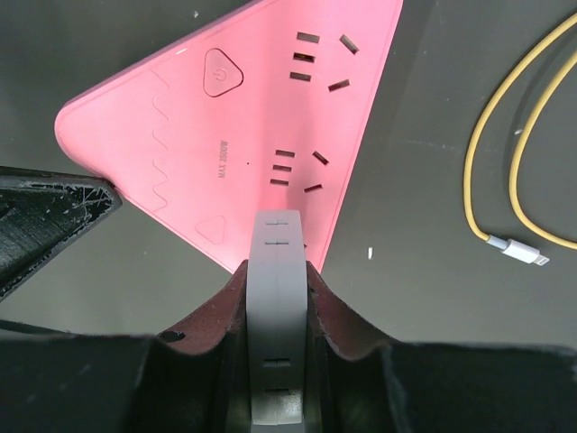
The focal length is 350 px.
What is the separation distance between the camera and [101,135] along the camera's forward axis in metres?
0.132

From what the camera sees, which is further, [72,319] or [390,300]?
[72,319]

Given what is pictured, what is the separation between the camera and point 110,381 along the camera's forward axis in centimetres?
3.2

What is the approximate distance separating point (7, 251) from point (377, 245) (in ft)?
0.539

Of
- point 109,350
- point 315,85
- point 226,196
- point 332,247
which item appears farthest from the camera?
point 332,247

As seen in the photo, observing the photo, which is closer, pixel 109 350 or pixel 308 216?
pixel 109 350

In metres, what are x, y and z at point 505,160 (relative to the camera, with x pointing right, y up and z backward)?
(0.099, 0.027, -0.160)

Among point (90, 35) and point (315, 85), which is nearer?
point (315, 85)

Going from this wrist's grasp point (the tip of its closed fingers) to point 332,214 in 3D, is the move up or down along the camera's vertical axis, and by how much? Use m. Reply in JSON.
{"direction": "up", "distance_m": 0.022}

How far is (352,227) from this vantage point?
18.9 cm

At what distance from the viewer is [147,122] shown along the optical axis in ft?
0.426

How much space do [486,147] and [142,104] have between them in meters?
0.146

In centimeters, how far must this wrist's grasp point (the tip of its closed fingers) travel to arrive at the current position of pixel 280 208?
2.5

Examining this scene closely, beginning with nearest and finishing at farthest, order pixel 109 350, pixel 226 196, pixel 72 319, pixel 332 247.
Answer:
pixel 109 350, pixel 226 196, pixel 332 247, pixel 72 319

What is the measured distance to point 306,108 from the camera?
0.129 m

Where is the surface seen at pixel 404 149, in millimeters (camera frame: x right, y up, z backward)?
(54, 33, -165)

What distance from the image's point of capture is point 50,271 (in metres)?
0.242

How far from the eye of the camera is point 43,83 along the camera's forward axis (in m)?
0.175

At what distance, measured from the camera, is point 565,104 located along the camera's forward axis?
145 mm

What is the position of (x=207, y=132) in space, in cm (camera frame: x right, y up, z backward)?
(-3.0, 3.3, -13.2)

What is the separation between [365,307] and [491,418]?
0.191 metres

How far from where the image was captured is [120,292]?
0.241 meters

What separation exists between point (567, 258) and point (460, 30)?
0.420 feet

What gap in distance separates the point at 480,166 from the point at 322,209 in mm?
78

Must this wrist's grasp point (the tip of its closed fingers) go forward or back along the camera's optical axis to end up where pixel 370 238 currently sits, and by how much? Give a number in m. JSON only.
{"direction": "forward", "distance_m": 0.042}

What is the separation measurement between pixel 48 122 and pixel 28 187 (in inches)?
3.15

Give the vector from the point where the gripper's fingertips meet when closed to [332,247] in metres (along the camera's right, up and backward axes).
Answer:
(0.028, 0.005, -0.048)
